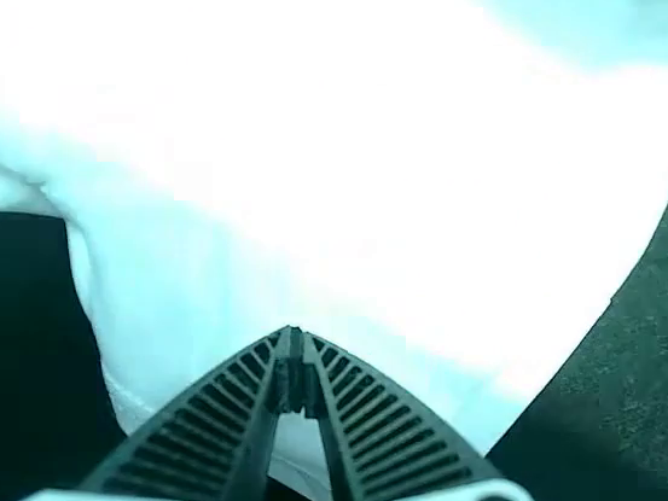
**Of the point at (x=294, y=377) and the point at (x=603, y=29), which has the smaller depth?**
The point at (x=294, y=377)

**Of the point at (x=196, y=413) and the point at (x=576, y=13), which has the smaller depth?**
The point at (x=196, y=413)

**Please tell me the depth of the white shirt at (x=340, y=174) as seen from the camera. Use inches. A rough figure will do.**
6 inches

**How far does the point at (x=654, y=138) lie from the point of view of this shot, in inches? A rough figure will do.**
6 inches

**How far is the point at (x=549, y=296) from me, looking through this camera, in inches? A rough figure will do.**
6 inches

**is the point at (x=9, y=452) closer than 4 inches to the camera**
No

